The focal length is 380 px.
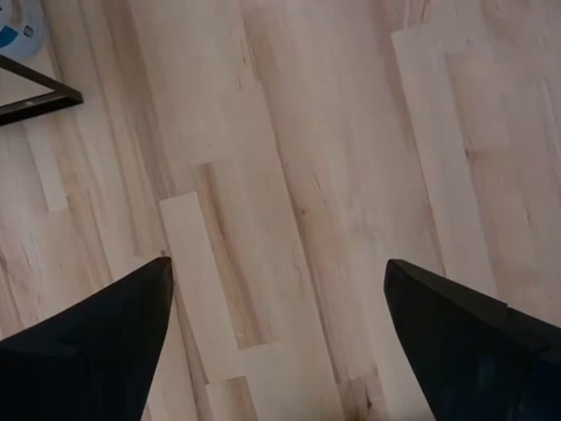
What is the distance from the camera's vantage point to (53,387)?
4.9 cm

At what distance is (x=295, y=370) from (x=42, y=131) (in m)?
0.371

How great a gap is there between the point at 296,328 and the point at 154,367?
1.084 ft

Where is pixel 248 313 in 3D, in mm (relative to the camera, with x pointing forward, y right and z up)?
(400, -35, -110)

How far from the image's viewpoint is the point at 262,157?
0.393 meters

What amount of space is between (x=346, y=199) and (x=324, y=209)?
0.99 inches

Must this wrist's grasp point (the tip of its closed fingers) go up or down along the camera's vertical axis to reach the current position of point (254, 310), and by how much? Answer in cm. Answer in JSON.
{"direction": "down", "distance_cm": 8.6}

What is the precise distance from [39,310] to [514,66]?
56.0 centimetres

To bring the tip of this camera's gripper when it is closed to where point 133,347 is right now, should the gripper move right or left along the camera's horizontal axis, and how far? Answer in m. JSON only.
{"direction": "left", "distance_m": 0.033}

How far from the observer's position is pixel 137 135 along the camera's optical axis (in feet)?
1.272

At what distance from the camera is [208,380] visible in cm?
40.2

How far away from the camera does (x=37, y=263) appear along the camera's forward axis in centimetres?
39.1

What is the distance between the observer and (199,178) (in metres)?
0.392

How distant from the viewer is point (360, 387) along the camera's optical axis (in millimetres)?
407

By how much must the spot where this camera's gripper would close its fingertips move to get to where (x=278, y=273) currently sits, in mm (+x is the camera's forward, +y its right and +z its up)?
(289, -5, -46)

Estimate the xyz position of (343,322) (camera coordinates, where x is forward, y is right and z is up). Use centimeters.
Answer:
(40.3, 6.5, -11.8)

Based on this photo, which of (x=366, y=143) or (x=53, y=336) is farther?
(x=366, y=143)

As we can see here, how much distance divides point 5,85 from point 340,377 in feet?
1.454

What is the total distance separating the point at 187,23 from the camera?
38.4 cm

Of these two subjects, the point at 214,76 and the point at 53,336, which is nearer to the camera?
the point at 53,336

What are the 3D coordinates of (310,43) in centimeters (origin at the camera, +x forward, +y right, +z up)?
(38.8, 3.0, 16.9)

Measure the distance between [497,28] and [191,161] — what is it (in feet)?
1.105

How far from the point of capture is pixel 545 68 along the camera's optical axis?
1.298 feet

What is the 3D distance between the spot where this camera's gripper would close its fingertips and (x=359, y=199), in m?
0.300

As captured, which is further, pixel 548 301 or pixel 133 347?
pixel 548 301
